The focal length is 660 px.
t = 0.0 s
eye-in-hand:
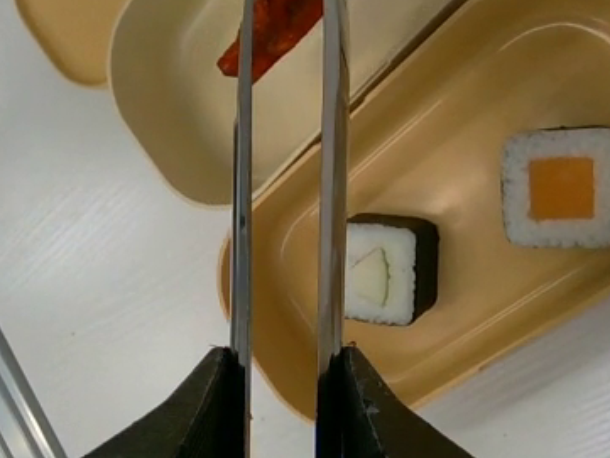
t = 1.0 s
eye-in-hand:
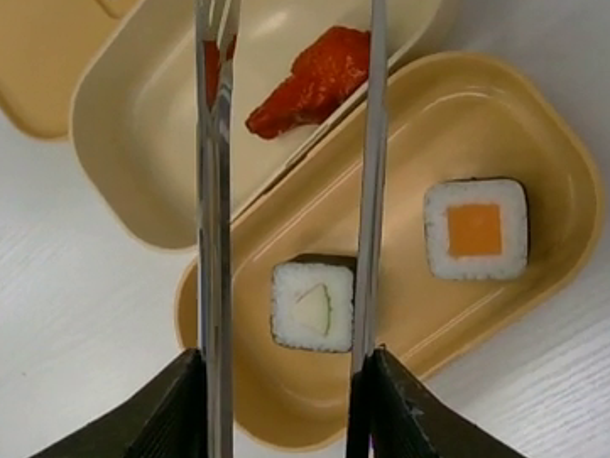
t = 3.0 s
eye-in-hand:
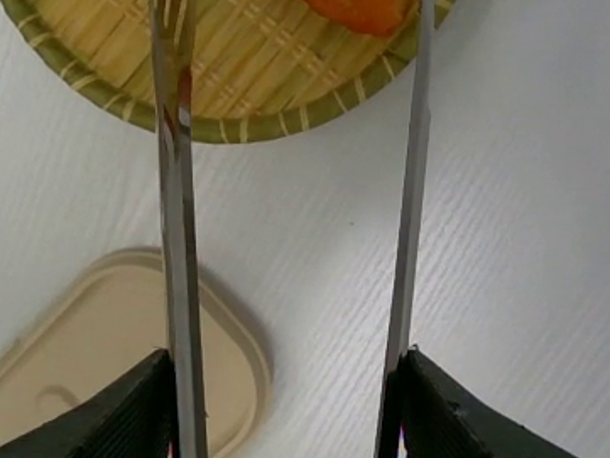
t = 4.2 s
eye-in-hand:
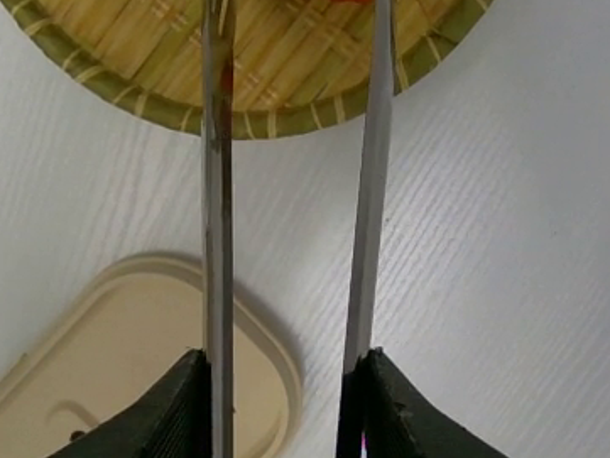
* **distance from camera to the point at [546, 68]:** 226mm.
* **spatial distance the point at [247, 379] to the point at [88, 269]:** 76mm.
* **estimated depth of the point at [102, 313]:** 258mm.
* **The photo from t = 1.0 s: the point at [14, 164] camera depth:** 385mm.
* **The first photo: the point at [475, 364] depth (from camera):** 240mm.
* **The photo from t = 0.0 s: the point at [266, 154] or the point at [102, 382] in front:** The point at [266, 154].
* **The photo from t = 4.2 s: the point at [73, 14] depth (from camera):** 215mm.
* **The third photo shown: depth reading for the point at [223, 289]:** 280mm.
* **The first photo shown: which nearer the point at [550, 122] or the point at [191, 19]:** The point at [550, 122].
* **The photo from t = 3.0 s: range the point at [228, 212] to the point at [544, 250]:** 128mm.
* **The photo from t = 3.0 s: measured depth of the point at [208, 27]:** 244mm.
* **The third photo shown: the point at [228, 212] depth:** 272mm.
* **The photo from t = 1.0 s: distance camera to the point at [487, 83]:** 272mm.
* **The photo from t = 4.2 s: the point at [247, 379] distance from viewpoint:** 260mm.
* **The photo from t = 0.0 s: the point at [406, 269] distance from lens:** 254mm.
